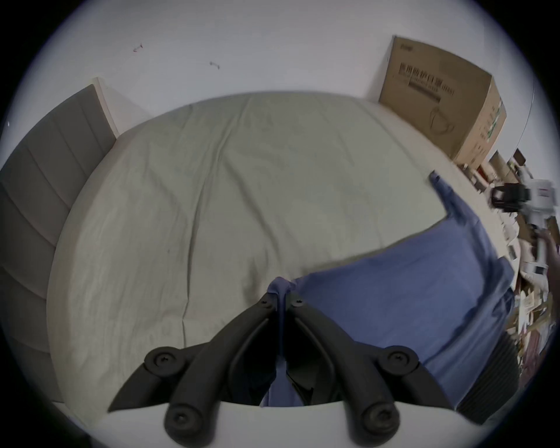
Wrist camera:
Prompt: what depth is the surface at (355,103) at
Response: ~598 mm.

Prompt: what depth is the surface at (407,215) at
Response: ~234 mm.

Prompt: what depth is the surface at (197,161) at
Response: ~292 mm.

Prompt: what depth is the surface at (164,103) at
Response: ~517 mm.

